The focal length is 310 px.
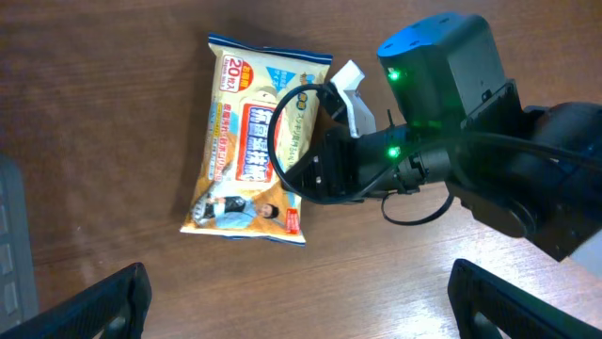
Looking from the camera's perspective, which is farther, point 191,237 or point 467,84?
point 191,237

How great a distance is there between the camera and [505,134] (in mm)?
203

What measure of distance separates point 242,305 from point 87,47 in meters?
0.345

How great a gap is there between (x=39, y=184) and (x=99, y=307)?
355mm

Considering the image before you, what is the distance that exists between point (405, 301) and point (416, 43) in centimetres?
32.2

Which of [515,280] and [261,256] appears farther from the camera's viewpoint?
[515,280]

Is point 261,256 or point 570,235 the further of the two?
point 261,256

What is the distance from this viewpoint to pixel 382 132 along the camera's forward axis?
0.865ft

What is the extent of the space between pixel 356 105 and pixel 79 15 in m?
0.326

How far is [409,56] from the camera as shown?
192 mm

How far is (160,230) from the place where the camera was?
34.9 centimetres

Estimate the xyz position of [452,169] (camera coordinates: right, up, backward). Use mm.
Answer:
(107, 0, -215)

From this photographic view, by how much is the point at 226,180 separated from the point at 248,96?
9.1 cm

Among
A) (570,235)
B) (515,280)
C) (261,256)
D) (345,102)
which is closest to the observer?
(570,235)

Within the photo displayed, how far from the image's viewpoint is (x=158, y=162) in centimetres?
34.9

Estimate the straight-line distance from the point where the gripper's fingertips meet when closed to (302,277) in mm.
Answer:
291

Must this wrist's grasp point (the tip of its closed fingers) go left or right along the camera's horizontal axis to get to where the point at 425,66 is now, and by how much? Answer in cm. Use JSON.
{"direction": "right", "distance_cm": 7.7}

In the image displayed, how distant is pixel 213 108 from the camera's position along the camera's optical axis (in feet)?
1.061

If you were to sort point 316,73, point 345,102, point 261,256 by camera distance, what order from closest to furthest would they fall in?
1. point 345,102
2. point 316,73
3. point 261,256

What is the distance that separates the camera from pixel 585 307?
1.389 ft

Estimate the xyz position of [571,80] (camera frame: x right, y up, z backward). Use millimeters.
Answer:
(376, 125, -422)

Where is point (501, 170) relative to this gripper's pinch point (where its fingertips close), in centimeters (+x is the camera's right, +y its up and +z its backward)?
(11.9, 3.3, -8.4)

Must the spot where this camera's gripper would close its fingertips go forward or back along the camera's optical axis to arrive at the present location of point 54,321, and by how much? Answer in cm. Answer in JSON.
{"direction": "back", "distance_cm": 3.4}

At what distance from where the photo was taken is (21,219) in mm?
318

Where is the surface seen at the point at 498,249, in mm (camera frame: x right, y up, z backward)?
(262, -106, -406)

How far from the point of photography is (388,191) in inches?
11.50

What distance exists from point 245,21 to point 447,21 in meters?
0.248
